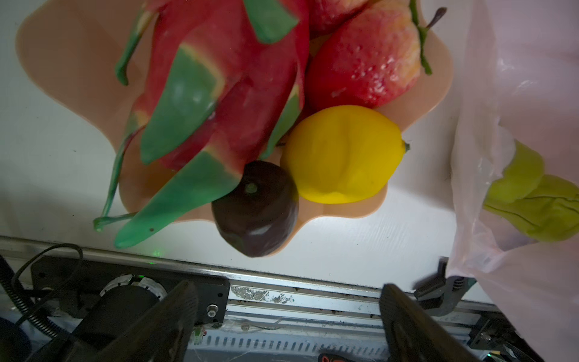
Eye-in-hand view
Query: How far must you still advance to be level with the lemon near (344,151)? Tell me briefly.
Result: 54mm forward.
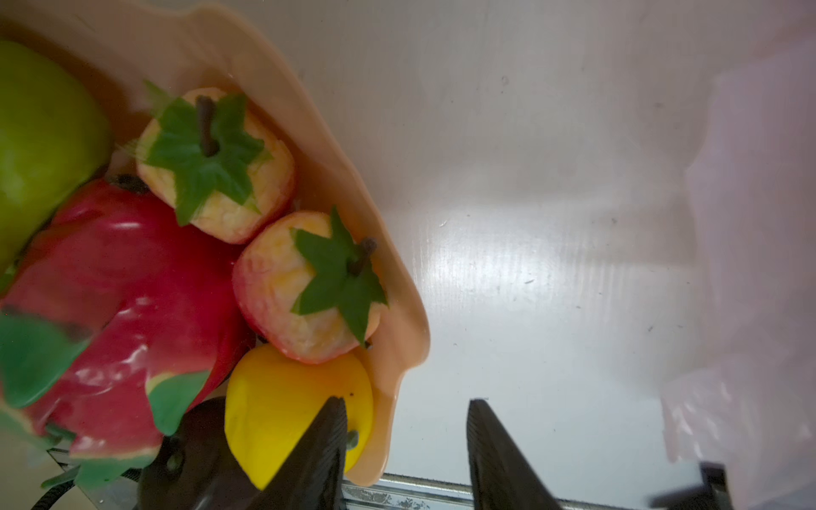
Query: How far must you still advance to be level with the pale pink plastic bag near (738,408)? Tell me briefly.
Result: 48mm forward.
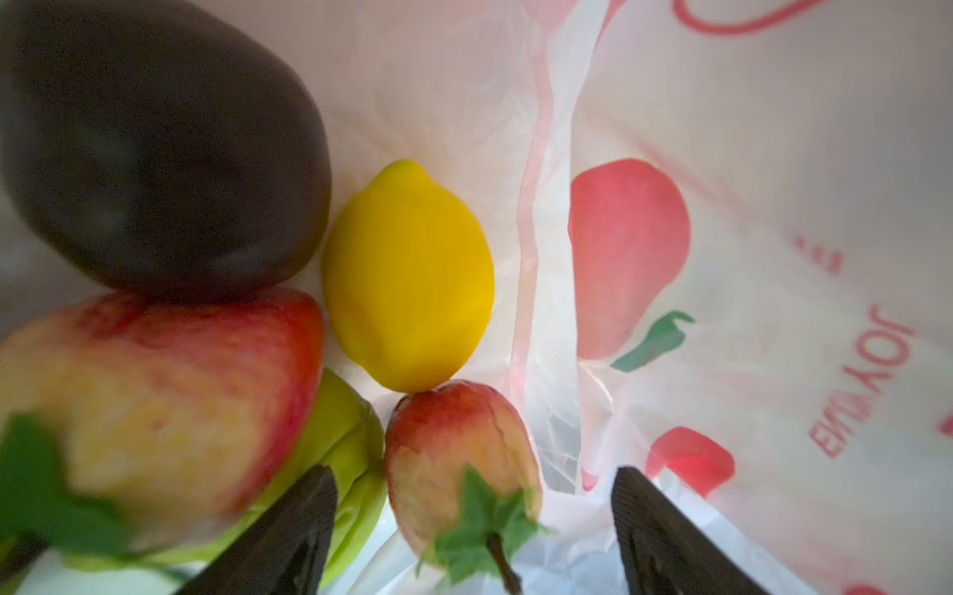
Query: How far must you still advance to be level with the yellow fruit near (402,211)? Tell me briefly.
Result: 47mm forward.
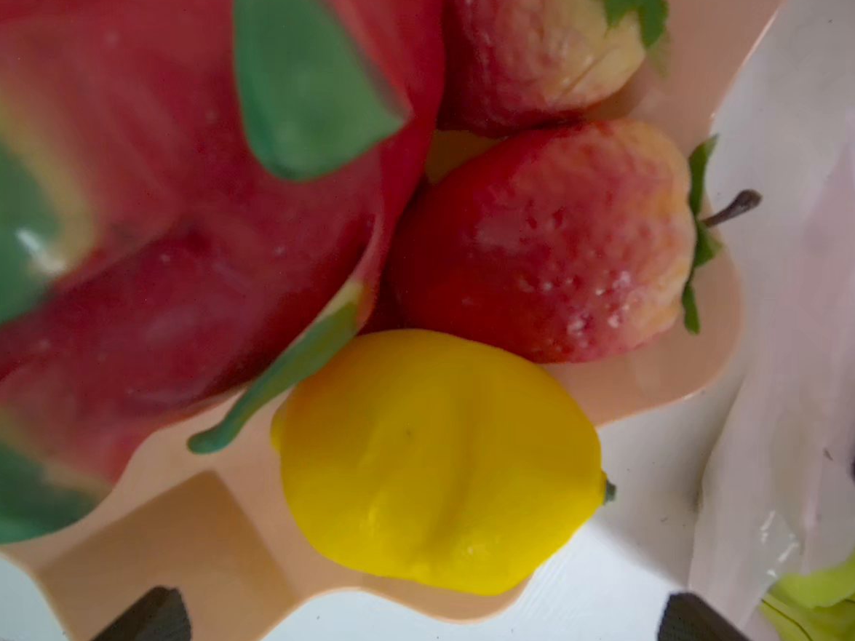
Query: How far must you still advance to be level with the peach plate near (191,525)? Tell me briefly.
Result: 47mm forward.
